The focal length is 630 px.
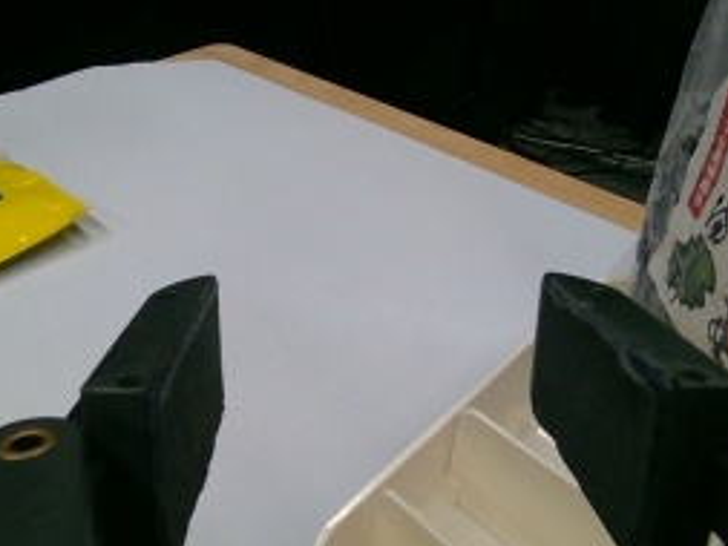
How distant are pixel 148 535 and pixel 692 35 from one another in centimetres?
206.5

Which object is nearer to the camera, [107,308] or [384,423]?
[384,423]

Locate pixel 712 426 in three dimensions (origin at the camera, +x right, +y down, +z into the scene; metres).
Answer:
(0.038, 0.017, 0.071)

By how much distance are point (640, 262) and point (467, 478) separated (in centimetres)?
11.8

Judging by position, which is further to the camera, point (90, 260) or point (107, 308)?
point (90, 260)

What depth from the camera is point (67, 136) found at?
1.638 ft

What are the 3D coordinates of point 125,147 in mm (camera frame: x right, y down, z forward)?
(-192, -100, 489)

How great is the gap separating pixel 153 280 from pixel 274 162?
15.9cm

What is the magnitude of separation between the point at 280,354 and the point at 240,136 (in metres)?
0.252

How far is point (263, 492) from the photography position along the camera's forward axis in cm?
26.4

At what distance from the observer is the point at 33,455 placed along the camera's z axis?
2.42 inches

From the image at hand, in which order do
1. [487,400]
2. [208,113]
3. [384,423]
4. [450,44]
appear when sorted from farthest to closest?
[450,44] > [208,113] > [384,423] > [487,400]

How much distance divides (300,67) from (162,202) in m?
1.293

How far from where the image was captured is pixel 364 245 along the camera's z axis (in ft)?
1.338

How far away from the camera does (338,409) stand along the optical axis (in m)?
0.302

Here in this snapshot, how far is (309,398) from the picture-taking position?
0.306 m

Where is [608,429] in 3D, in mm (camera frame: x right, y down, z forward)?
(31, 20, 80)

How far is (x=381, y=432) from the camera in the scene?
0.292 m

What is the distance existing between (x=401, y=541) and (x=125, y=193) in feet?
1.084

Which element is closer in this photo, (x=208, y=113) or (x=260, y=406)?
(x=260, y=406)

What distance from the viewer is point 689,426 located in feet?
0.232

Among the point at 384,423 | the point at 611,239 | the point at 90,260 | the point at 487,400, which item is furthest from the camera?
the point at 611,239

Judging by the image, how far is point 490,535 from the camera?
0.819 ft
